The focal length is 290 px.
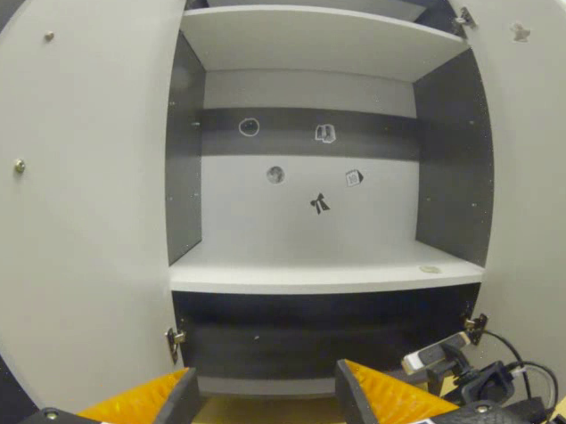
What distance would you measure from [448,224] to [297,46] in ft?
1.58

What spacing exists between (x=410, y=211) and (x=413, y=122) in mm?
230

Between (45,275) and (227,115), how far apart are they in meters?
0.50

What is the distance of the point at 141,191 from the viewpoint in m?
0.27

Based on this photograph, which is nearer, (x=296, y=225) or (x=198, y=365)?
(x=198, y=365)

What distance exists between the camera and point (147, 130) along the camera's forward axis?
278mm

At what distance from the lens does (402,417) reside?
0.08 meters

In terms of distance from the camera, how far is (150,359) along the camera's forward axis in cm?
25.1

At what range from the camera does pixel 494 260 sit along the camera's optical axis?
1.161ft

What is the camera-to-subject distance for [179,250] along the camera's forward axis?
43.6 centimetres

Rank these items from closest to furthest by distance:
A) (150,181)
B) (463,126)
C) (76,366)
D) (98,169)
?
(76,366) < (98,169) < (150,181) < (463,126)

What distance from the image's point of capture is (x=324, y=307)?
1.886 feet

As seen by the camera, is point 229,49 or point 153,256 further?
point 229,49

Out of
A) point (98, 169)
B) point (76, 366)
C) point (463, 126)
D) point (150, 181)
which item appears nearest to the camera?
point (76, 366)

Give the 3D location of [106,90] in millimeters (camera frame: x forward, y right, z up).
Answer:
(189, -147, 122)

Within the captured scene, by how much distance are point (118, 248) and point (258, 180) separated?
37.2cm

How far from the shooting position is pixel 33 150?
0.12 metres

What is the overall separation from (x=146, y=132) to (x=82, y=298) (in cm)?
20.7

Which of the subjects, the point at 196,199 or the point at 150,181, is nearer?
the point at 150,181

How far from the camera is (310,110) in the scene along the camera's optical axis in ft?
1.83

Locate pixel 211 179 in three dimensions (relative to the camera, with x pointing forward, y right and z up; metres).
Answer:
(0.559, -0.143, 0.076)

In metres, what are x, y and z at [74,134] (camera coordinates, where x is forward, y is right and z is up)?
(0.156, -0.146, 0.066)

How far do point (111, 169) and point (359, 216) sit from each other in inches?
19.11
